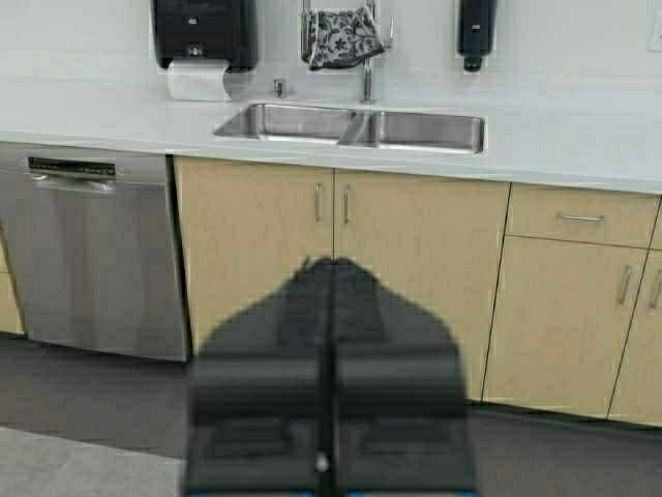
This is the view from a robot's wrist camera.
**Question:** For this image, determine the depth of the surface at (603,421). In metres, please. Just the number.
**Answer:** 1.84

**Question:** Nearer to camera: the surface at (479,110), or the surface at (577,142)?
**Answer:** surface at (577,142)

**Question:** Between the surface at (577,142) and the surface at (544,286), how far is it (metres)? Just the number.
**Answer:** 0.38

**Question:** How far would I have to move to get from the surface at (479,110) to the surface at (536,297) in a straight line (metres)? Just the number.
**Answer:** 0.62

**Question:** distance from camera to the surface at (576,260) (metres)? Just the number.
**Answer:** 1.60

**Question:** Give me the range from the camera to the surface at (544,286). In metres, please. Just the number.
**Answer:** 1.65

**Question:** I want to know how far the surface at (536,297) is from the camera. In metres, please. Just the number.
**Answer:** 1.67

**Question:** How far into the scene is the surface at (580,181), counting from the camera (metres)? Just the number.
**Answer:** 1.50

